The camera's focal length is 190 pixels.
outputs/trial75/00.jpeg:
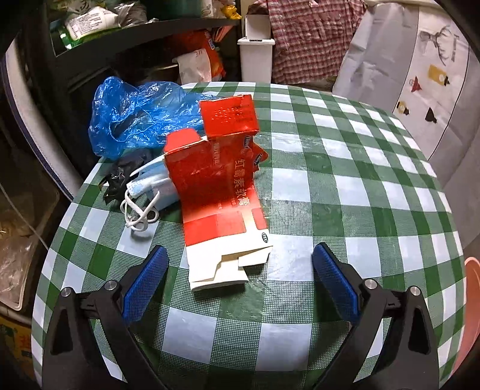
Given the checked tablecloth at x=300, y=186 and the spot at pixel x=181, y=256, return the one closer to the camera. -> the spot at pixel x=181, y=256
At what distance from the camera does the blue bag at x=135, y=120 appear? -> approximately 0.165 metres
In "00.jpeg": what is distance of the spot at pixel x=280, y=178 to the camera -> approximately 0.148 metres
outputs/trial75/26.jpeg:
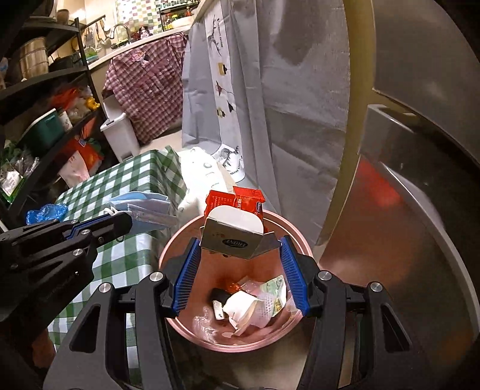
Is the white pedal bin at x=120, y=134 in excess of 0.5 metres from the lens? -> yes
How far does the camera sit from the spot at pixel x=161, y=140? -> approximately 1.254 metres
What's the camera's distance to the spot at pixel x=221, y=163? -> approximately 0.901 metres
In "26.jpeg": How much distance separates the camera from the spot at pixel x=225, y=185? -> approximately 0.785 metres
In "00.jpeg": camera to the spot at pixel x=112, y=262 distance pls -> approximately 0.107 metres
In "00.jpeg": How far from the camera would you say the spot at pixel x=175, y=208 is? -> approximately 0.134 metres
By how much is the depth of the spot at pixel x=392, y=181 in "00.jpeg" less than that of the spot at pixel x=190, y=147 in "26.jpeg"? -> 0.930 metres
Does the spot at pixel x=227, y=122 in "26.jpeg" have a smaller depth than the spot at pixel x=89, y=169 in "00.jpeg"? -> no
